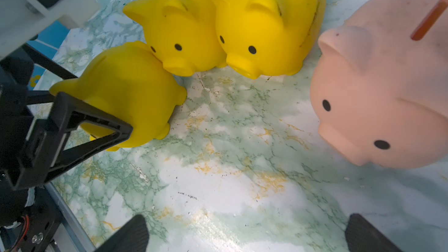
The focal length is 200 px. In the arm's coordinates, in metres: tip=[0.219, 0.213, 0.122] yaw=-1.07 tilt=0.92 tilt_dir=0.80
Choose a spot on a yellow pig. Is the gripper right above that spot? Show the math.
Yellow pig: pixel (269, 1)
Spot straight below the gripper: (285, 214)
Offset right in the image ≈ 0.018 m (as if seen from straight overhead; perspective puts the point's pixel left of the landing spot)
Offset up in the image ≈ 0.136 m
Image right, in the arm's axes = (cos(yaw), sin(yaw)) = (cos(-1.07), sin(-1.07)) = (0.480, -0.877)
Image up, in the arm's axes = (-sin(yaw), cos(yaw)) = (0.877, 0.480)
Move = offset right * image right + offset up * image up = 0.018 * (0.480, -0.877) + 0.136 * (0.877, 0.480) = (0.128, 0.049) m
Target = tip + move = (0.219, 0.213) + (0.128, 0.049) = (0.347, 0.262) m
Distance to move = sqrt(0.128^2 + 0.049^2) = 0.137 m
Lined up (within 0.02 m)? 0.137 >= 0.02, so no
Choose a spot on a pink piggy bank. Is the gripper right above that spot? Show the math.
Pink piggy bank: pixel (416, 65)
Spot straight below the gripper: (285, 214)
Offset right in the image ≈ 0.088 m
Offset up in the image ≈ 0.068 m
Image right, in the arm's axes = (cos(yaw), sin(yaw)) = (cos(-1.07), sin(-1.07)) = (0.480, -0.877)
Image up, in the arm's axes = (-sin(yaw), cos(yaw)) = (0.877, 0.480)
Move = offset right * image right + offset up * image up = 0.088 * (0.480, -0.877) + 0.068 * (0.877, 0.480) = (0.102, -0.045) m
Target = tip + move = (0.219, 0.213) + (0.102, -0.045) = (0.321, 0.168) m
Distance to move = sqrt(0.102^2 + (-0.045)^2) = 0.111 m
Lined up (within 0.02 m)? 0.111 >= 0.02, so no
